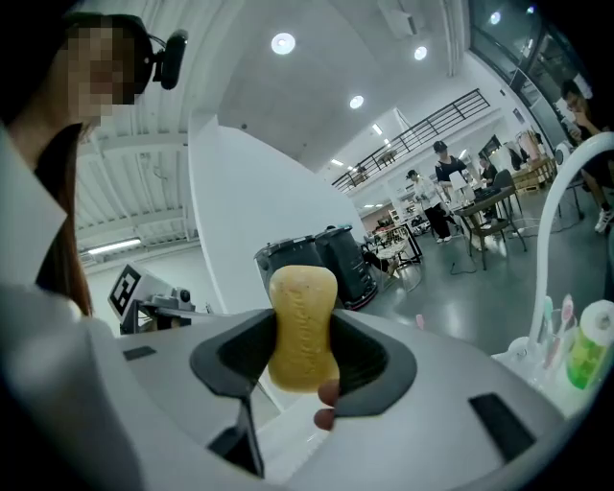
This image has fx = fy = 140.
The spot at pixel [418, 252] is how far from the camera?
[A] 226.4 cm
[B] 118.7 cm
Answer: A
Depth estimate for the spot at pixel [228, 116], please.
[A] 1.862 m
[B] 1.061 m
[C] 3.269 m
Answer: C
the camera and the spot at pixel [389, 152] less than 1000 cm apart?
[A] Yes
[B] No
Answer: A
